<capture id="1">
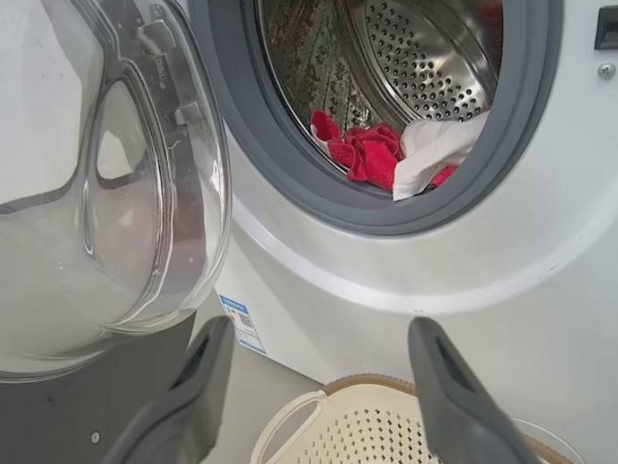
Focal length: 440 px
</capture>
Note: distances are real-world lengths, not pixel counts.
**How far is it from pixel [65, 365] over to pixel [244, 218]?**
~0.313 meters

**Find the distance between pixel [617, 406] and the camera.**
~0.341 meters

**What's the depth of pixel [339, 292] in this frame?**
~0.501 meters

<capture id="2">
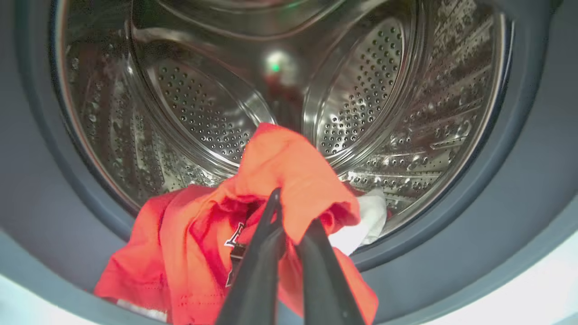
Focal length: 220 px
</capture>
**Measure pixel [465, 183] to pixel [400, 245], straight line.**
~0.088 meters

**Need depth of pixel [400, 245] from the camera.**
~0.218 meters

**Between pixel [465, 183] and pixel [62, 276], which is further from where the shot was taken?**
pixel [465, 183]

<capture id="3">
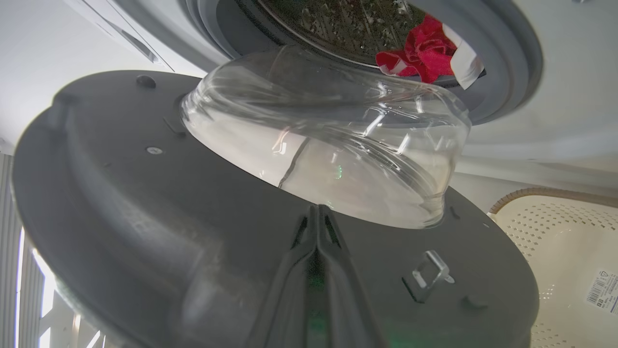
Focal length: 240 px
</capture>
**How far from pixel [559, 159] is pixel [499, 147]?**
~0.083 meters

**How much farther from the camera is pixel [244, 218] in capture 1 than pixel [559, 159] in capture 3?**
0.280 meters

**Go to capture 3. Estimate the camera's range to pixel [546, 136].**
~0.260 meters

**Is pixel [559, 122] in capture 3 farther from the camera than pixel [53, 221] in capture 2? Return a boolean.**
true

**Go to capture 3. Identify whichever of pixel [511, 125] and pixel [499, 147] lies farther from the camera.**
pixel [499, 147]

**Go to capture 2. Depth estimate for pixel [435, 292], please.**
~0.170 meters

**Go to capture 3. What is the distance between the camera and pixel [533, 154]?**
~0.304 meters

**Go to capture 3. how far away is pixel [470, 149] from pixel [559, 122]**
~0.183 meters

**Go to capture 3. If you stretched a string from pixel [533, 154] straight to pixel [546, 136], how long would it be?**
~0.054 meters

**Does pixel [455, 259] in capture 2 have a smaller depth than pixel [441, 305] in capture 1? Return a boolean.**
true

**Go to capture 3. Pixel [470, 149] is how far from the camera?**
~0.400 meters

